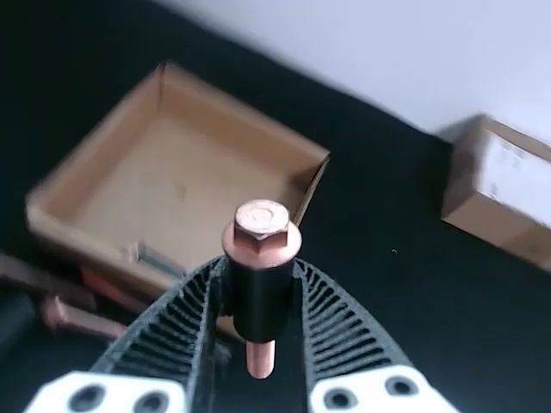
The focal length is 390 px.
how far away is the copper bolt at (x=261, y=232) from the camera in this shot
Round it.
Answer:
Approx. 10 cm.
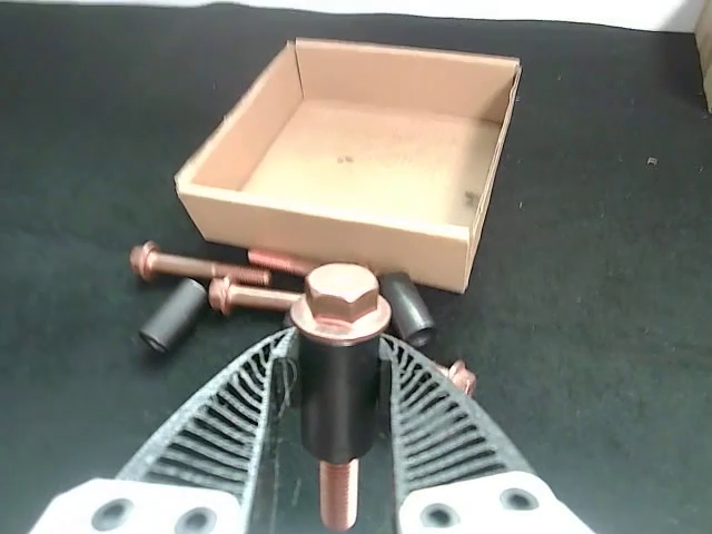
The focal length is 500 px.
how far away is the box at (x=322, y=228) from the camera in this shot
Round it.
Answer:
Approx. 25 cm.
